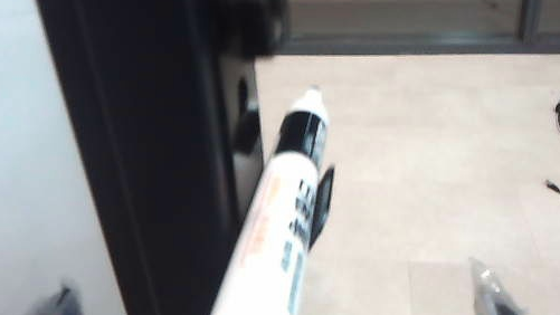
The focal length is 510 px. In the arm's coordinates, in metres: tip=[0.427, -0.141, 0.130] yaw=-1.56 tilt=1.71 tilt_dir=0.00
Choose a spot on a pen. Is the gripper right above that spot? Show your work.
Pen: pixel (277, 245)
Spot straight below the gripper: (275, 294)
Error right in the image: about -0.001 m
Error up in the image: about 0.010 m
Image right, in the arm's axes = (cos(yaw), sin(yaw)) = (cos(-1.56), sin(-1.56)) = (0.011, -1.000)
Image up, in the arm's axes = (-sin(yaw), cos(yaw)) = (1.000, 0.011)
Move = error right * image right + error up * image up = -0.001 * (0.011, -1.000) + 0.010 * (1.000, 0.011) = (0.010, 0.001) m
New position = tip + move = (0.427, -0.141) + (0.010, 0.001) = (0.437, -0.140) m
Length of the move = sqrt(0.010^2 + 0.001^2) = 0.010 m
Lined up (within 0.02 m)? 0.010 < 0.02, so yes
